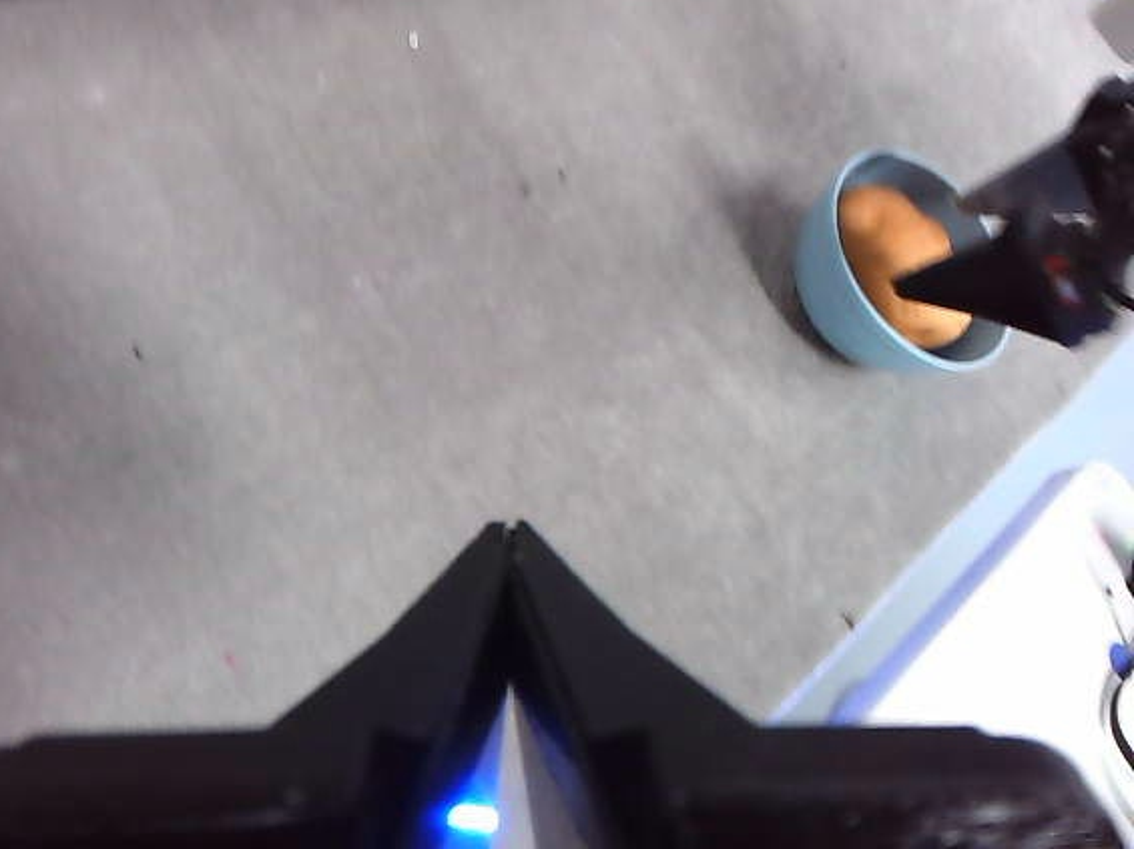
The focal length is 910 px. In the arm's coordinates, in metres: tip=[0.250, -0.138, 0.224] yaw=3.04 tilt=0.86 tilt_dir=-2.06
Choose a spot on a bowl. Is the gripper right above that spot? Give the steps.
Bowl: at (854, 298)
Where the gripper would land: (251, 705)
Offset right in the image: about 0.248 m
Offset up in the image: about 0.180 m
Image right, in the arm's axes = (cos(yaw), sin(yaw)) = (cos(3.04), sin(3.04)) = (-0.995, 0.101)
Image up, in the arm's axes = (-sin(yaw), cos(yaw)) = (-0.101, -0.995)
Move = offset right * image right + offset up * image up = 0.248 * (-0.995, 0.101) + 0.180 * (-0.101, -0.995) = (-0.265, -0.154) m
Goal = tip + move = (0.250, -0.138) + (-0.265, -0.154) = (-0.015, -0.292) m
Length of the move = sqrt((-0.265)^2 + (-0.154)^2) = 0.306 m
Lined up (within 0.02 m)? 0.306 >= 0.02, so no
